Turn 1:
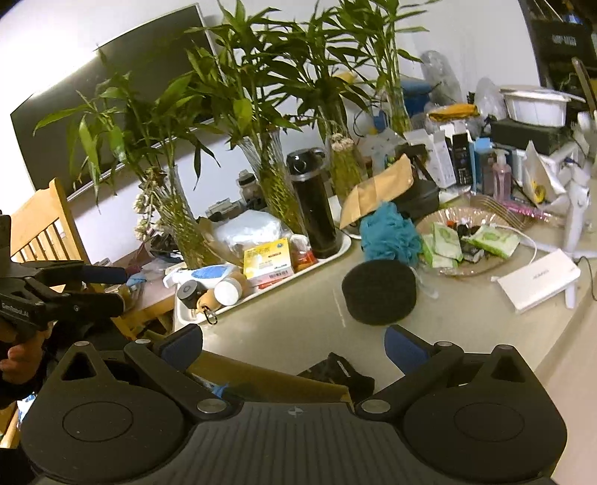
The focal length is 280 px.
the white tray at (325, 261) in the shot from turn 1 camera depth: 59.3 cm
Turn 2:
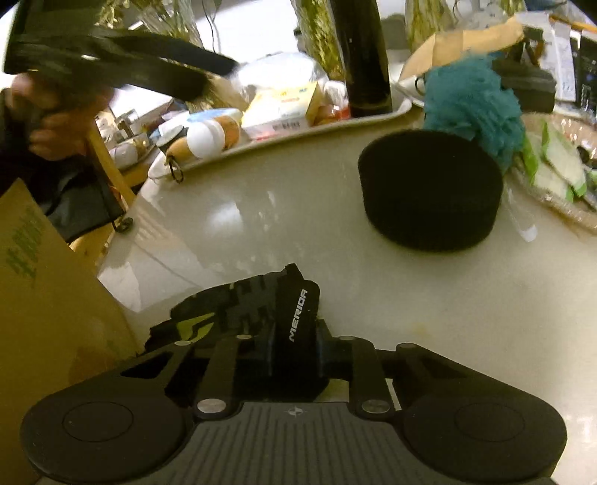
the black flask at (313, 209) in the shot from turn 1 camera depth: 57.3 cm
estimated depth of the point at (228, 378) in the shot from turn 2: 6.9 cm
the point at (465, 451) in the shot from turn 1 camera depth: 3.6 cm
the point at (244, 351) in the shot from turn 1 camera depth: 47.0 cm
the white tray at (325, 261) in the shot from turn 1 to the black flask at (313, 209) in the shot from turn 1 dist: 11.3 cm
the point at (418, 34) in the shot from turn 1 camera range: 105.4 cm
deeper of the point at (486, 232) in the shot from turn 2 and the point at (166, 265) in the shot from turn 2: the point at (166, 265) in the shot from turn 2
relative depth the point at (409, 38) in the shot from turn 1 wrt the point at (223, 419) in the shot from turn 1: 105.0 cm
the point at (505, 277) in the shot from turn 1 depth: 37.4 cm
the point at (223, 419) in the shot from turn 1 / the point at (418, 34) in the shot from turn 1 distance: 176.4 cm
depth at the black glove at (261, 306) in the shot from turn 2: 17.9 cm
